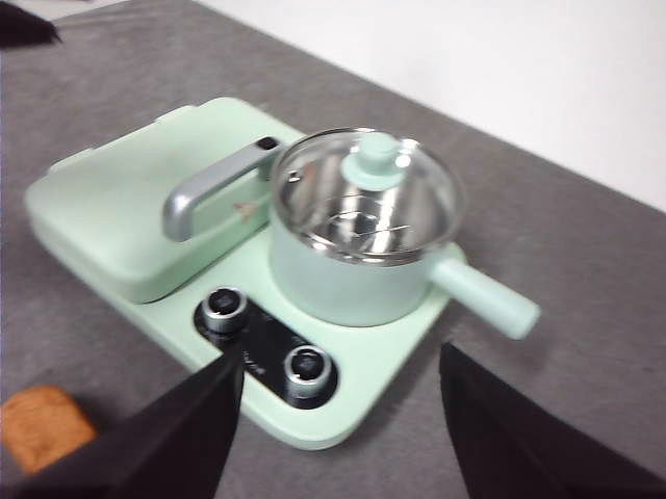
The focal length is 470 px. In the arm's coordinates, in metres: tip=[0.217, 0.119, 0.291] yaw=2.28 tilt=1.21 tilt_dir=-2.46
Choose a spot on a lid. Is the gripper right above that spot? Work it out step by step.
Lid: at (366, 212)
Spot straight below the gripper: below the image
Gap right in the image ≈ 0.038 m
Gap up in the image ≈ 0.276 m
Image right, in the arm's axes = (cos(yaw), sin(yaw)) = (cos(2.28), sin(2.28)) = (-0.651, 0.759)
Image up, in the arm's axes = (-sin(yaw), cos(yaw)) = (-0.759, -0.651)
Move = gap right × image right + gap up × image up = 0.038 × (-0.651, 0.759) + 0.276 × (-0.759, -0.651) = (-0.234, -0.151) m
Goal = tip + move = (0.217, 0.119) + (-0.234, -0.151) = (-0.017, -0.032) m
Length of the move = √((-0.234)² + (-0.151)²) = 0.278 m
Lined up (within 0.02 m)? 0.278 ≥ 0.02, so no
